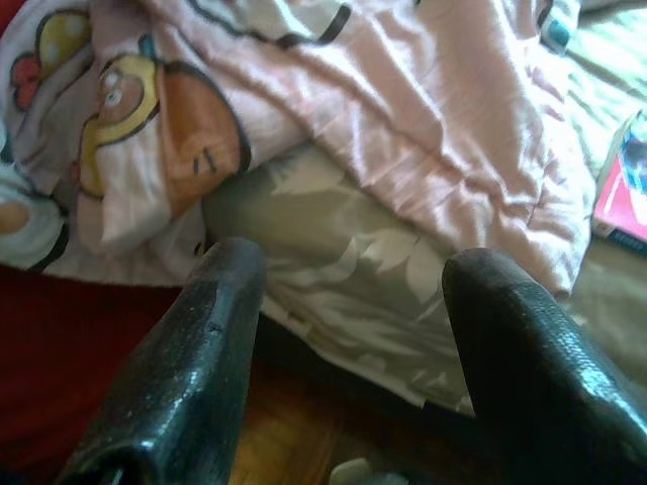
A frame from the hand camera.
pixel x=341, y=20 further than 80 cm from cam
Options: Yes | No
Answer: No
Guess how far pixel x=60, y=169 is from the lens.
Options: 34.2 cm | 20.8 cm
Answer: 34.2 cm
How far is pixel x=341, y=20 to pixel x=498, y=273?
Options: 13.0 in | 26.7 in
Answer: 13.0 in
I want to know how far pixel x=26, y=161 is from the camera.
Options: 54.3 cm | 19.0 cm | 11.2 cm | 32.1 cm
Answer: 32.1 cm
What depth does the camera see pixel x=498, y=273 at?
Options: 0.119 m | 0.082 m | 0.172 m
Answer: 0.082 m
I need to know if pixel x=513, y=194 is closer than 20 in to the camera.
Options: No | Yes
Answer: Yes
